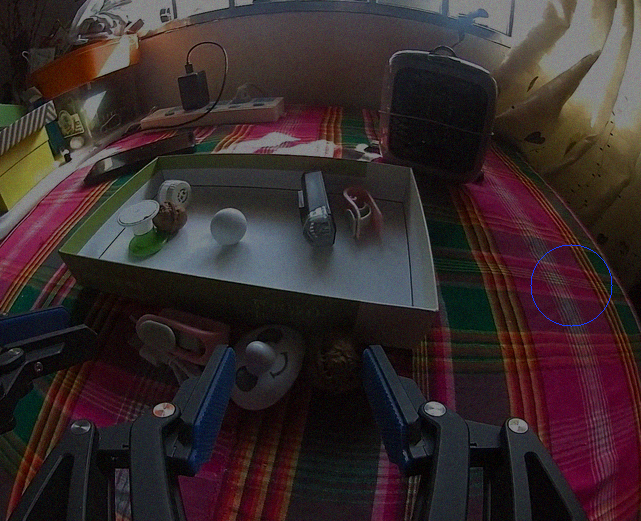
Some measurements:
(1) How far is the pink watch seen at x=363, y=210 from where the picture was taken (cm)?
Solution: About 22.1 cm
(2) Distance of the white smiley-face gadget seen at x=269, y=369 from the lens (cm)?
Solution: About 12.0 cm
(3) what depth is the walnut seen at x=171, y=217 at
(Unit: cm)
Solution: About 20.2 cm
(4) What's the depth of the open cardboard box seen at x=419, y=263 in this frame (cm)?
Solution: About 17.5 cm
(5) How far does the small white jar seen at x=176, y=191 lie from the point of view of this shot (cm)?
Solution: About 22.2 cm
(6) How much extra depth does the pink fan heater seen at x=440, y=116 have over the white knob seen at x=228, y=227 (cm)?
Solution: About 5.1 cm
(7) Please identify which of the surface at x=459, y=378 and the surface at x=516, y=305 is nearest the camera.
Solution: The surface at x=459, y=378
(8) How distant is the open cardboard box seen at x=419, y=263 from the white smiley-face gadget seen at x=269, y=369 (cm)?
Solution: About 10.8 cm
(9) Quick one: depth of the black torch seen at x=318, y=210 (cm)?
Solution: About 19.5 cm
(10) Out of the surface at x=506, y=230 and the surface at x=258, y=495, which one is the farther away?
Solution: The surface at x=506, y=230
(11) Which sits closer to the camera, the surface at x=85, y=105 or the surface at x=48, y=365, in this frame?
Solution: The surface at x=48, y=365
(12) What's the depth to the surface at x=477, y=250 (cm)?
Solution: About 21.8 cm
